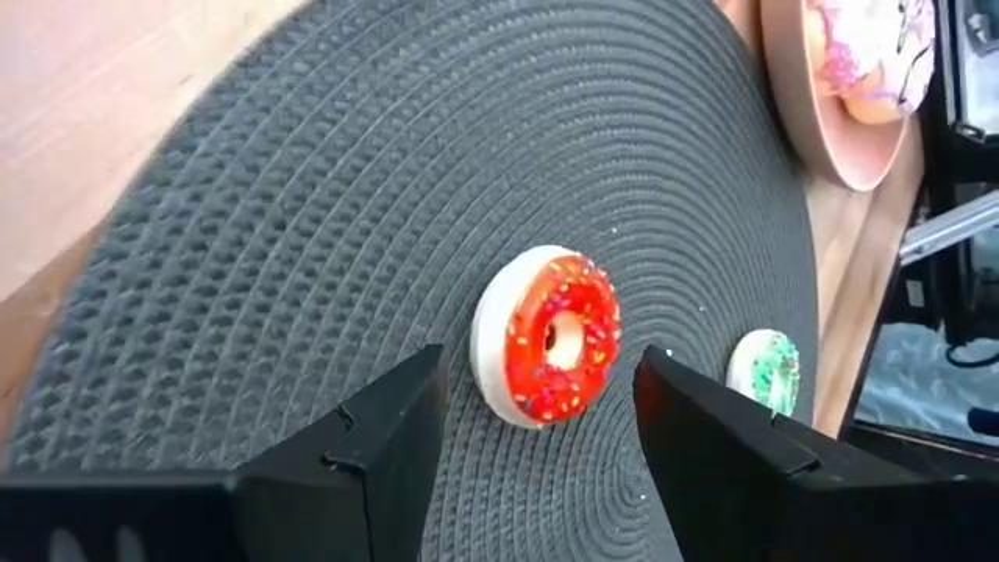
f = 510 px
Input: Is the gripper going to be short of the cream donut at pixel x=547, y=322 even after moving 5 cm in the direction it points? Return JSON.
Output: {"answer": false}
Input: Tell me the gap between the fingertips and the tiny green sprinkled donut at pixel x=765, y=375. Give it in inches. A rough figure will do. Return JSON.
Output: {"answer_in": 6}
